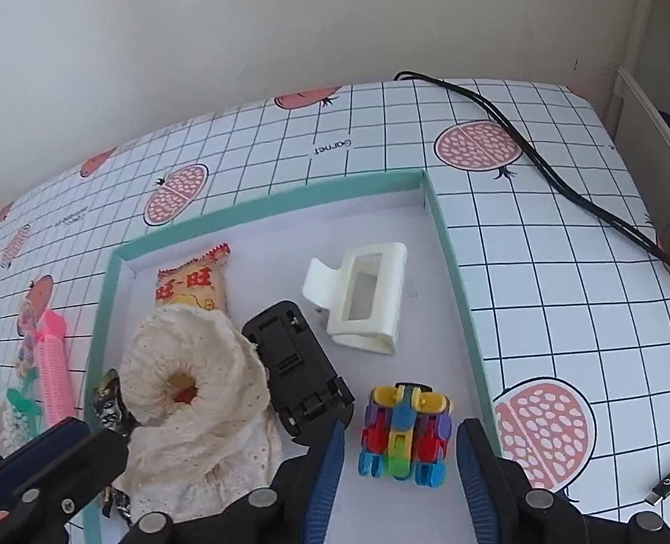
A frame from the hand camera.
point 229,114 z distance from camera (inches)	13.7
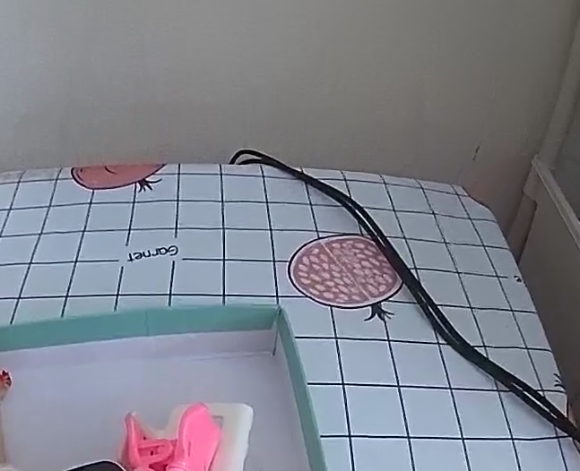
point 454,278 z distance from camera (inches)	12.5
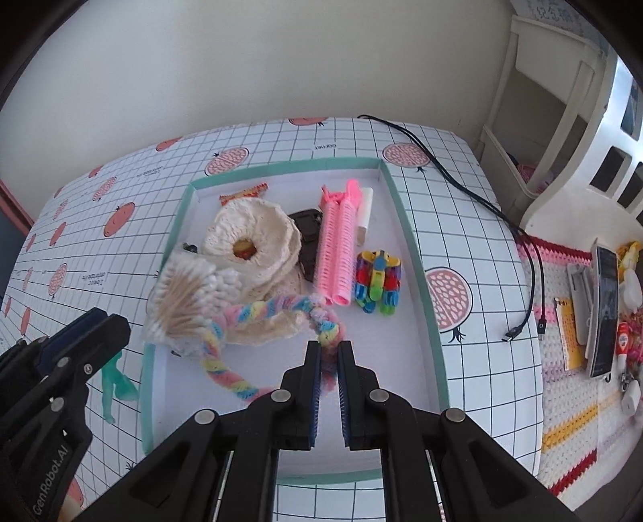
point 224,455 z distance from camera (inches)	2.5
